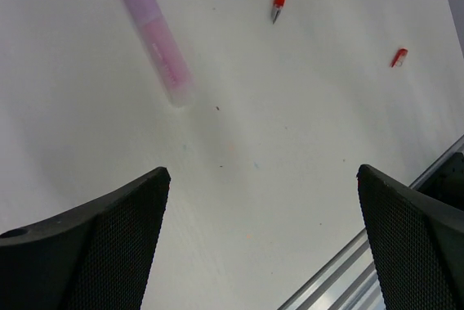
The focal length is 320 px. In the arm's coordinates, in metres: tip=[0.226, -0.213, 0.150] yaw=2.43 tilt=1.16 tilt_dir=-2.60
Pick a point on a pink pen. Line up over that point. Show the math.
Pink pen: at (153, 33)
Spot straight below the gripper: (163, 181)
Error right in the image ≈ -0.021 m
Error up in the image ≈ 0.115 m
Image right, in the arm's axes = (cos(yaw), sin(yaw)) = (cos(2.43), sin(2.43)) = (-0.757, 0.653)
Image up, in the arm's axes = (-sin(yaw), cos(yaw)) = (-0.653, -0.757)
Move = error right × image right + error up × image up = -0.021 × (-0.757, 0.653) + 0.115 × (-0.653, -0.757) = (-0.059, -0.101) m
New position = tip + move = (0.226, -0.213) + (-0.059, -0.101) = (0.167, -0.314) m
Length of the move = √((-0.059)² + (-0.101)²) = 0.117 m
Lined up already (within 0.02 m)? 0.117 ≥ 0.02, so no
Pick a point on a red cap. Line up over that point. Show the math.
Red cap: at (399, 57)
Spot straight below the gripper: (163, 181)
Error right in the image ≈ 0.344 m
Error up in the image ≈ 0.190 m
Image right, in the arm's axes = (cos(yaw), sin(yaw)) = (cos(2.43), sin(2.43)) = (-0.757, 0.653)
Image up, in the arm's axes = (-sin(yaw), cos(yaw)) = (-0.653, -0.757)
Move = error right × image right + error up × image up = 0.344 × (-0.757, 0.653) + 0.190 × (-0.653, -0.757) = (-0.384, 0.081) m
New position = tip + move = (0.226, -0.213) + (-0.384, 0.081) = (-0.158, -0.132) m
Length of the move = √((-0.384)² + 0.081²) = 0.392 m
Lined up already (within 0.02 m)? 0.392 ≥ 0.02, so no
